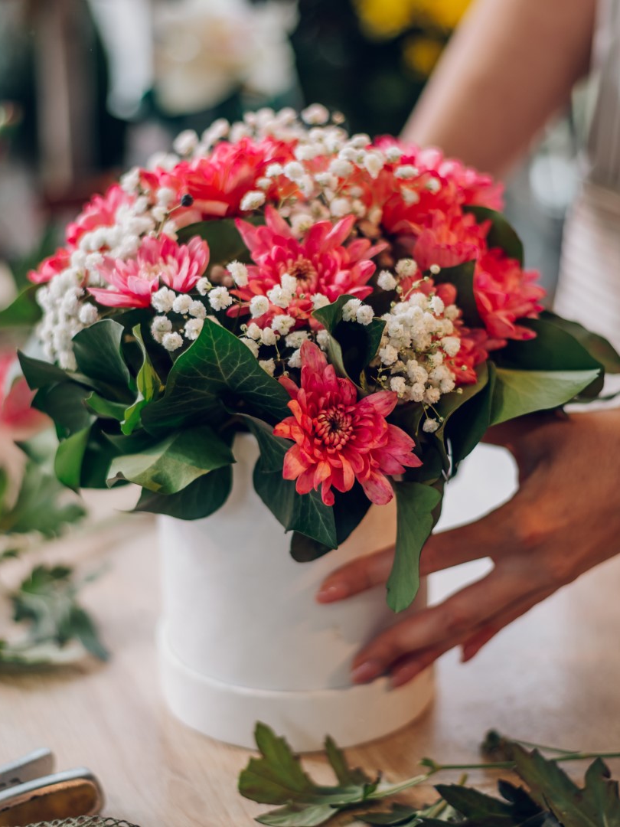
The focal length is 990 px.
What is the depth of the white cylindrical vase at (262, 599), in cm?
63.0
